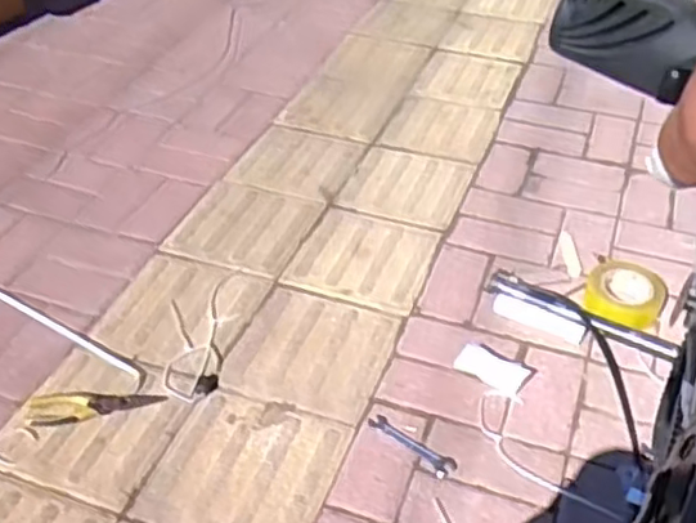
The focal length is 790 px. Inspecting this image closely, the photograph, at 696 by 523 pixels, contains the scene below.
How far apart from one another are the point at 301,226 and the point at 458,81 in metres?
0.621

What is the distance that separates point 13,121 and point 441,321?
100.0cm

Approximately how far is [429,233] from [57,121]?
0.835 metres

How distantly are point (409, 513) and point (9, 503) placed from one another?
0.538 m

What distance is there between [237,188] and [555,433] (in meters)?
0.780

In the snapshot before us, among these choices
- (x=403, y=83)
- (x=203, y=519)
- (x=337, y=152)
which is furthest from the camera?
(x=403, y=83)

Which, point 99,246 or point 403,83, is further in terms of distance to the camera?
point 403,83

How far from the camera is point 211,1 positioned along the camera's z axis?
2.075m

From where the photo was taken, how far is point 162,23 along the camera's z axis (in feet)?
6.496

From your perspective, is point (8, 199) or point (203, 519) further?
point (8, 199)

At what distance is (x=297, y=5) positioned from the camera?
214.1cm

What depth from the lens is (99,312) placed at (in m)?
1.346

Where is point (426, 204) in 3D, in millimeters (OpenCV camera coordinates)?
(152, -111, 1537)

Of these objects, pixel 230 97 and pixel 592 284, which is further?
pixel 230 97

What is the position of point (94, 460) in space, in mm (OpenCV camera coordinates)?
(-358, 281, 1126)

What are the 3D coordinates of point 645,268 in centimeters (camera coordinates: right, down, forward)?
(50.9, 1.2, 135.3)

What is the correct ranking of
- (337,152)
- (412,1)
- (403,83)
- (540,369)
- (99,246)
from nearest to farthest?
(540,369) → (99,246) → (337,152) → (403,83) → (412,1)

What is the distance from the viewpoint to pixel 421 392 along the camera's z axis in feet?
3.984

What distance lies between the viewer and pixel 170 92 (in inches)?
70.39

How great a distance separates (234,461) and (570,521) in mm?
463

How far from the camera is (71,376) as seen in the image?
1232mm

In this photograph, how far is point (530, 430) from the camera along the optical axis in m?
1.160

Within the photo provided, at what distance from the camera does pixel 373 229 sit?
1.484 m
